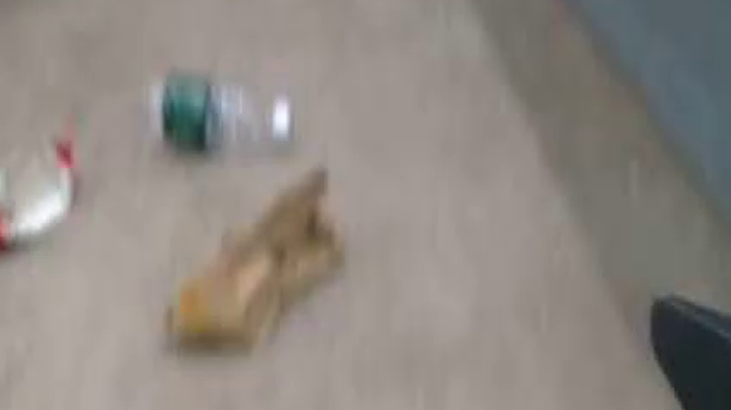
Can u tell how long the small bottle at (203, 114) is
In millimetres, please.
153 millimetres or so.
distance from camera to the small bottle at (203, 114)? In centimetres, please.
I'd estimate 93.7 centimetres.
